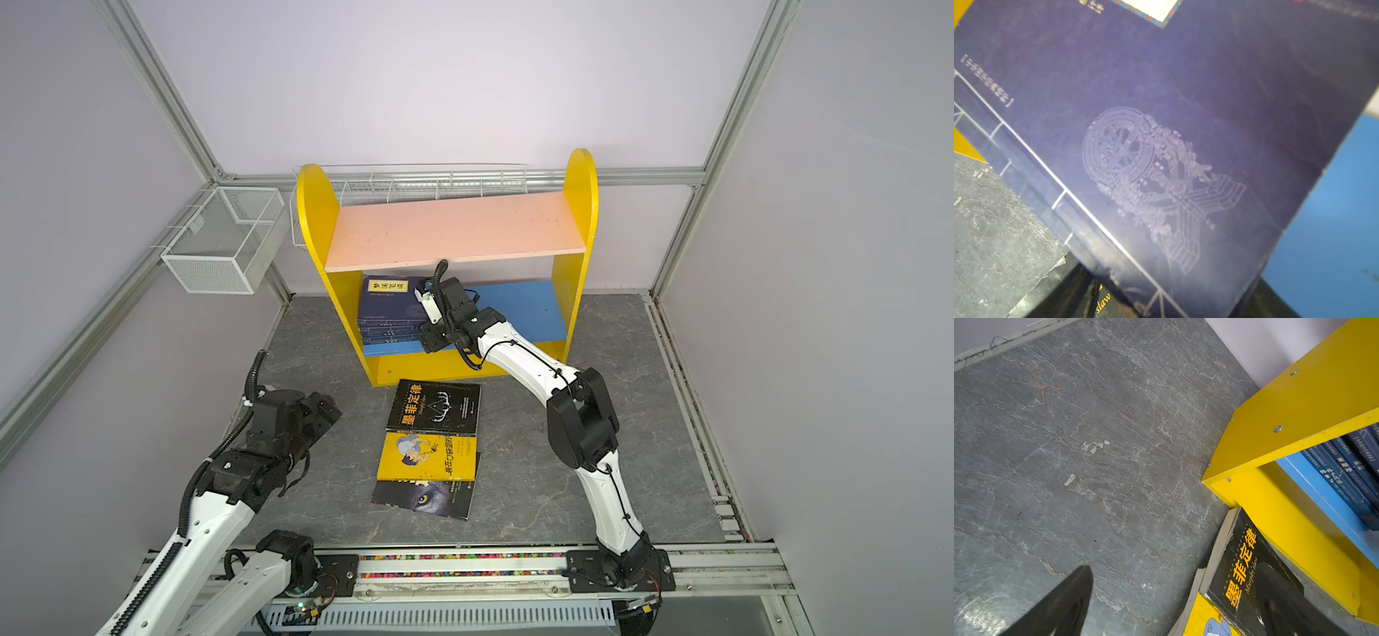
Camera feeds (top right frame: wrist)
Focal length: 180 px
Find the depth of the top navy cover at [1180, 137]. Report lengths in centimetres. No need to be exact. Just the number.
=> 7
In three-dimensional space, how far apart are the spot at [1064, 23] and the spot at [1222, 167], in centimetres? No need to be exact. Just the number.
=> 10
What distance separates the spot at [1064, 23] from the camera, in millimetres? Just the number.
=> 88
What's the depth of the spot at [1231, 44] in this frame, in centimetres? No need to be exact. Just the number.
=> 7
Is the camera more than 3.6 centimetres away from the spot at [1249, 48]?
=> yep
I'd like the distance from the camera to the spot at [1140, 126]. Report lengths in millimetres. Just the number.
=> 74
